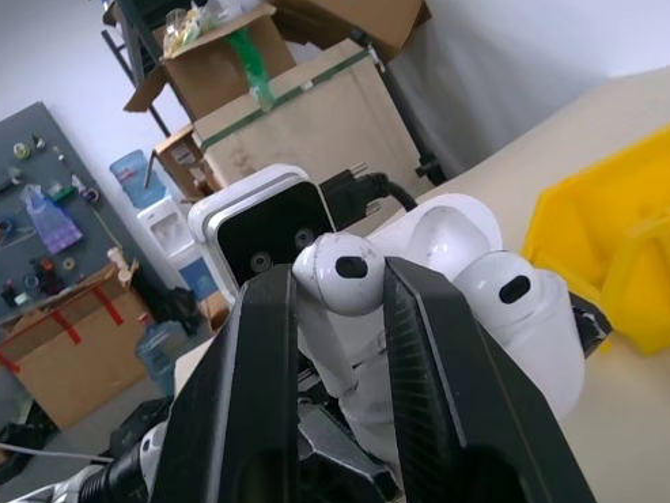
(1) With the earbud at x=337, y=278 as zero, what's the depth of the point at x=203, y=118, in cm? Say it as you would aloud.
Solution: Ninety-one centimetres.
